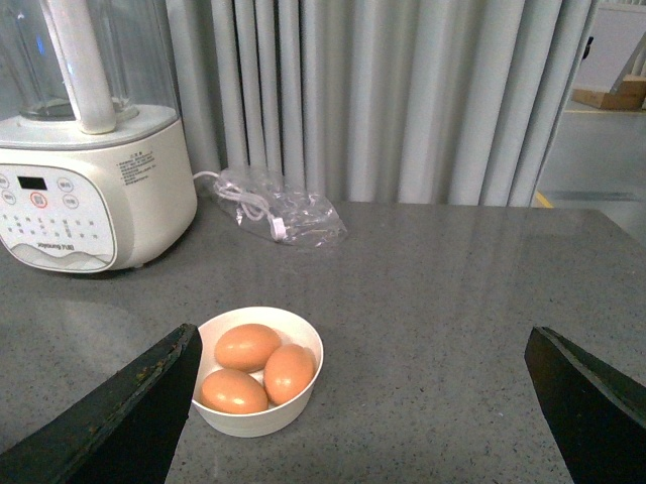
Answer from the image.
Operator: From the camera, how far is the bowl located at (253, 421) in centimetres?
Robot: Approximately 29.2 cm.
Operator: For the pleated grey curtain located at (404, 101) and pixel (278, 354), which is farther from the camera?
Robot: The pleated grey curtain located at (404, 101).
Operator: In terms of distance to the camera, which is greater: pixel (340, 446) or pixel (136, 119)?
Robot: Pixel (136, 119).
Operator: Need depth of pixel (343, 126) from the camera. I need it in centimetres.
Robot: Approximately 69.3 cm.
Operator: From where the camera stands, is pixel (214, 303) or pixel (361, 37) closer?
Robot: Pixel (214, 303).
